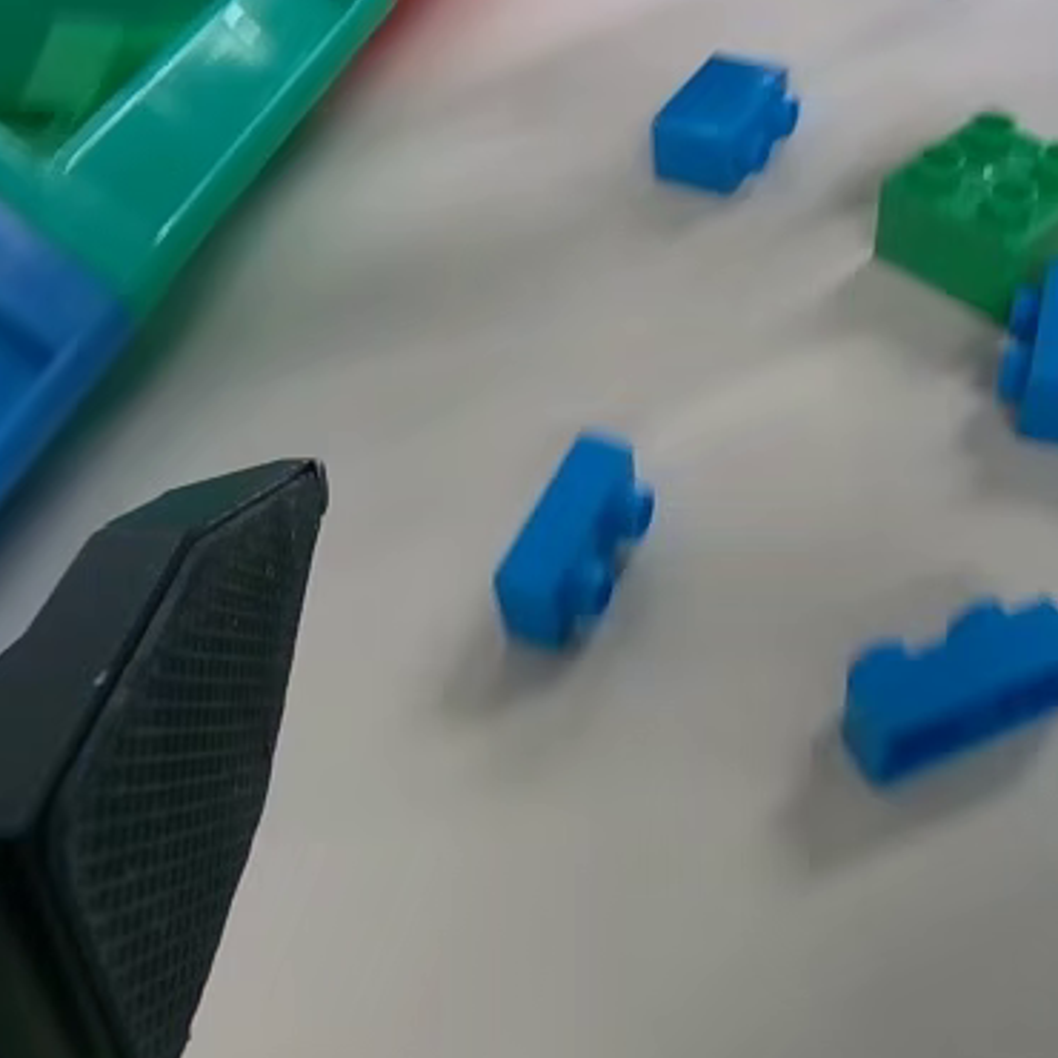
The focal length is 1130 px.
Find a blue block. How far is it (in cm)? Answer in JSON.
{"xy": [559, 573], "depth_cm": 16.7}
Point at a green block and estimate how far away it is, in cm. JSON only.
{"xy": [999, 201], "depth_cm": 21.1}
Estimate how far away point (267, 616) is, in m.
0.087
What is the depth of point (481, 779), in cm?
16.4
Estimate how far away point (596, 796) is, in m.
0.160
